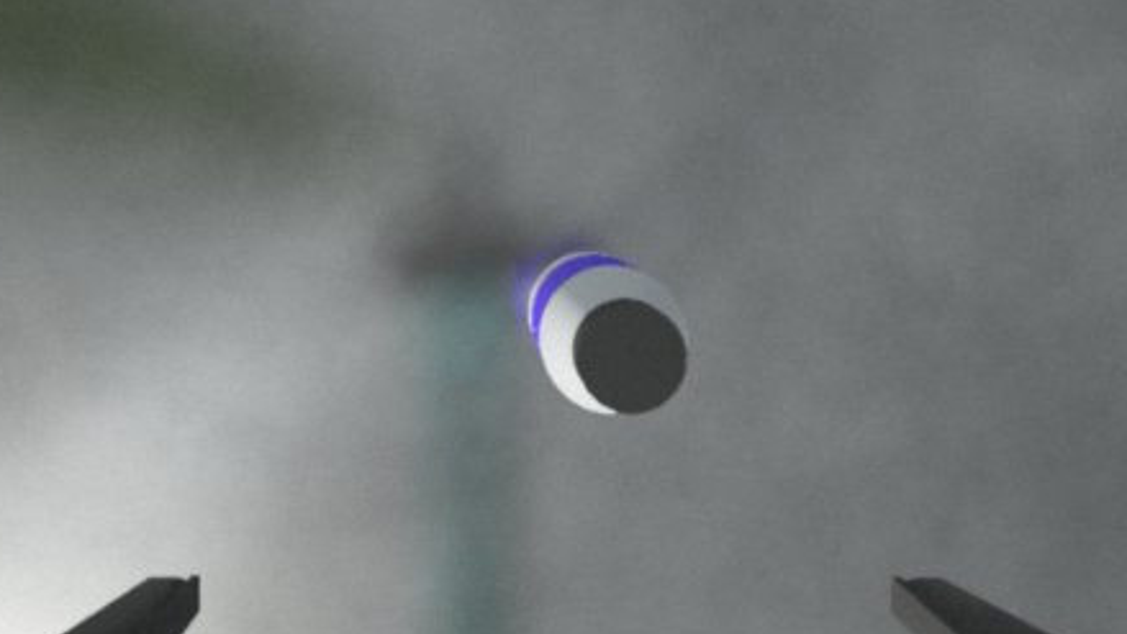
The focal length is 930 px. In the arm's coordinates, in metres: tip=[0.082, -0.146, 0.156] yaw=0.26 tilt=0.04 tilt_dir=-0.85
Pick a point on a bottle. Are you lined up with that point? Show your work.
Bottle: pixel (609, 334)
Going straight down, the gripper lands at: (500, 352)
Gap right in the image ≈ 0.026 m
Gap up in the image ≈ 0.023 m
Image right, in the arm's axes = (cos(yaw), sin(yaw)) = (cos(0.26), sin(0.26)) = (0.966, 0.257)
Image up, in the arm's axes = (-sin(yaw), cos(yaw)) = (-0.257, 0.966)
Move = gap right × image right + gap up × image up = 0.026 × (0.966, 0.257) + 0.023 × (-0.257, 0.966) = (0.019, 0.029) m
New position = tip + move = (0.082, -0.146) + (0.019, 0.029) = (0.101, -0.117) m
Distance to move = √(0.019² + 0.029²) = 0.035 m
Lined up (within 0.02 m)? 0.035 ≥ 0.02, so no
